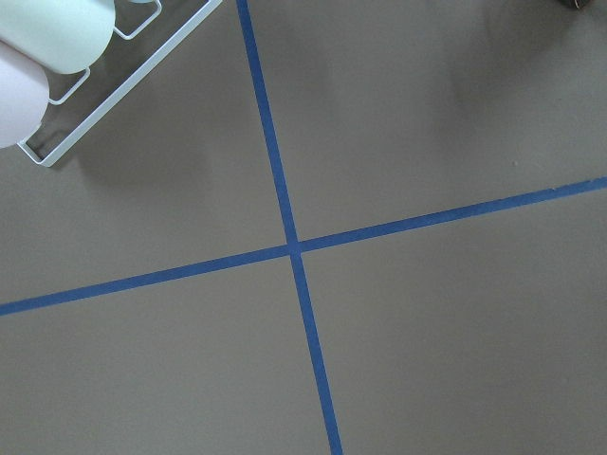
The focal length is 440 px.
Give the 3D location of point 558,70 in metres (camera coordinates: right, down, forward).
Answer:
(0.223, -0.140, 0.386)

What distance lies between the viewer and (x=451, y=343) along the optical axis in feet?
1.246

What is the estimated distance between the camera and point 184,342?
1.272 feet

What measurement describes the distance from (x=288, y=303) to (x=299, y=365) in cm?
5.4

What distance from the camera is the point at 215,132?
395 mm

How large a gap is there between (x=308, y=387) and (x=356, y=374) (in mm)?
42

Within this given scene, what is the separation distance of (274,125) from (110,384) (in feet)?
0.890

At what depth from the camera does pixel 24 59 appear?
0.962 feet

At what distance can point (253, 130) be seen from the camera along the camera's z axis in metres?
0.393

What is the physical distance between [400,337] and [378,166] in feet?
0.494

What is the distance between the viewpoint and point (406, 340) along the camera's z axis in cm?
38.1

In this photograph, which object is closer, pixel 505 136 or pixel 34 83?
pixel 34 83

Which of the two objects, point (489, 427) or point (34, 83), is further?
point (489, 427)

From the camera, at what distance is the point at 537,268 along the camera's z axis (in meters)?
0.380

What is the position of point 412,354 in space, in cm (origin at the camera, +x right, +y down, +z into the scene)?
(9.3, 10.8, 38.1)

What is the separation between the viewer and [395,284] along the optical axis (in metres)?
0.384

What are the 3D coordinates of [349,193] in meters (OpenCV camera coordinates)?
(0.040, -0.032, 0.388)

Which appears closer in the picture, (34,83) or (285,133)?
(34,83)

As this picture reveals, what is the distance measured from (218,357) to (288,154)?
0.622 ft

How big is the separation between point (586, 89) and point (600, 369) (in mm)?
242

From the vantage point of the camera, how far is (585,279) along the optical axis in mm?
378
